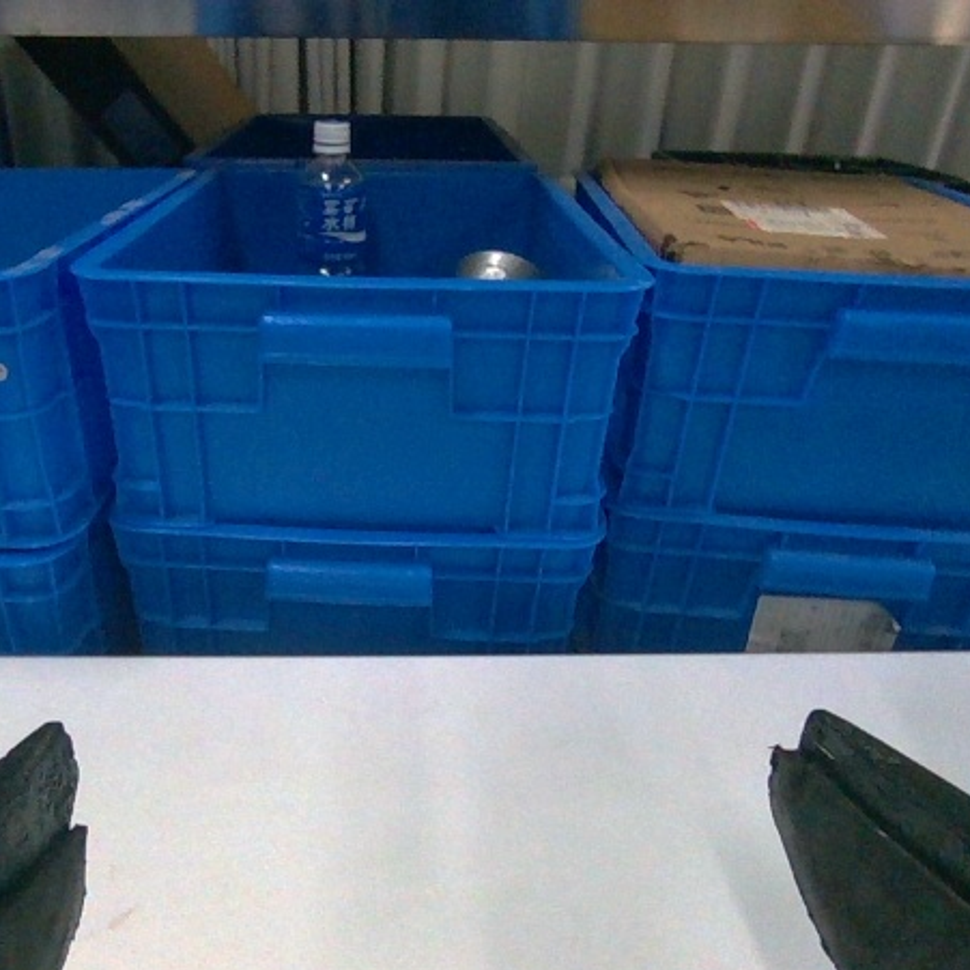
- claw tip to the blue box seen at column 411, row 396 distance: 39.9 centimetres
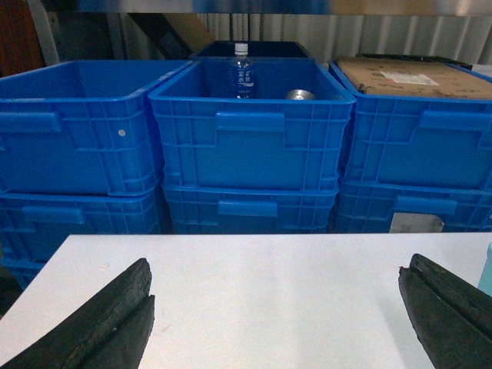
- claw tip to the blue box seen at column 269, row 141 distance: 39.9 centimetres
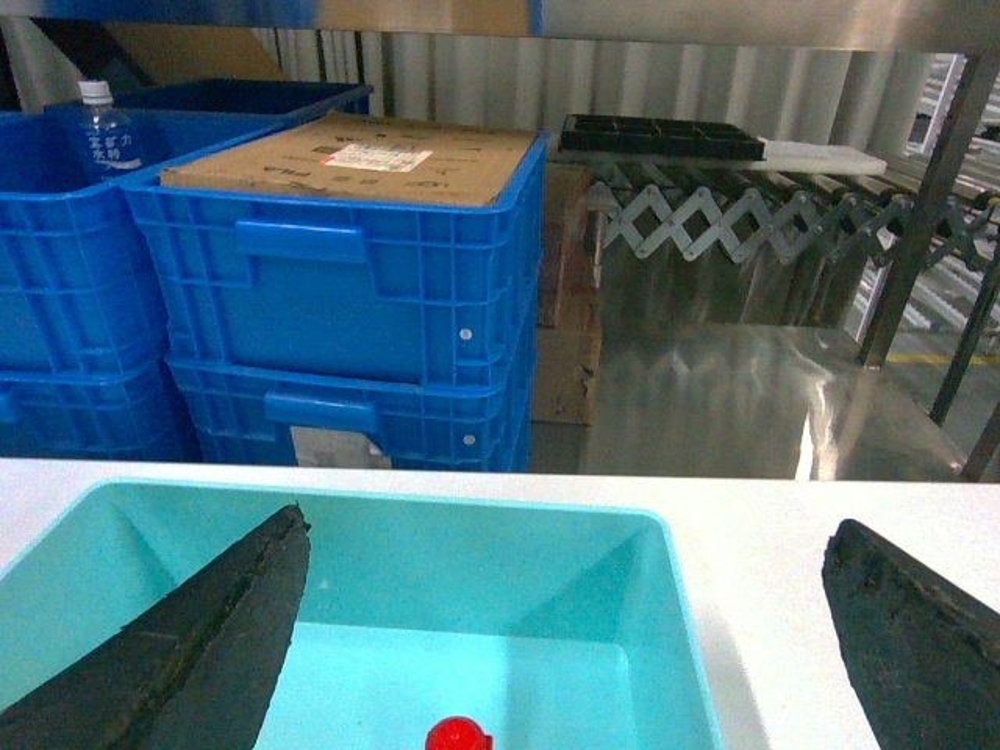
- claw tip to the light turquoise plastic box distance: 29.3 centimetres
